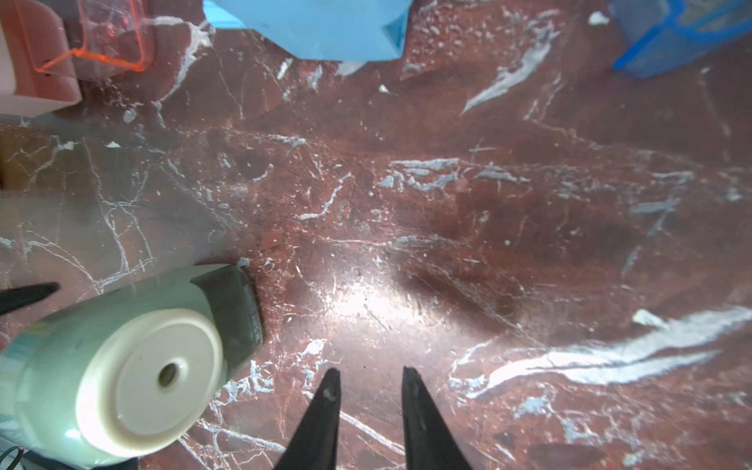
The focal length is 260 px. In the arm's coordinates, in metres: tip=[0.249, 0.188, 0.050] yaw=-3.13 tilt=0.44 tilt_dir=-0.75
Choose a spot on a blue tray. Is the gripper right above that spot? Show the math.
Blue tray: at (672, 37)
Going straight down, the gripper lands at: (398, 325)
Offset right in the image ≈ 0.075 m
Offset up in the image ≈ 0.100 m
Image right, in the arm's axes = (cos(yaw), sin(yaw)) = (cos(-3.13), sin(-3.13)) = (-1.000, -0.012)
Image up, in the arm's axes = (-sin(yaw), cos(yaw)) = (0.012, -1.000)
Move = offset right × image right + offset up × image up = 0.075 × (-1.000, -0.012) + 0.100 × (0.012, -1.000) = (-0.074, -0.101) m
Target = tip + move = (0.249, 0.188) + (-0.074, -0.101) = (0.175, 0.087) m
Distance to move = √((-0.074)² + (-0.101)²) = 0.125 m
Lined up (within 0.02 m)? 0.125 ≥ 0.02, so no
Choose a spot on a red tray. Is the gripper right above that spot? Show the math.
Red tray: at (105, 37)
Going straight down, the gripper lands at: (398, 325)
Offset right in the image ≈ -0.185 m
Offset up in the image ≈ 0.148 m
Image right, in the arm's axes = (cos(yaw), sin(yaw)) = (cos(-3.13), sin(-3.13)) = (-1.000, -0.012)
Image up, in the arm's axes = (-sin(yaw), cos(yaw)) = (0.012, -1.000)
Move = offset right × image right + offset up × image up = -0.185 × (-1.000, -0.012) + 0.148 × (0.012, -1.000) = (0.187, -0.146) m
Target = tip + move = (0.249, 0.188) + (0.187, -0.146) = (0.436, 0.042) m
Distance to move = √(0.187² + (-0.146)²) = 0.237 m
Lined up (within 0.02 m)? 0.237 ≥ 0.02, so no
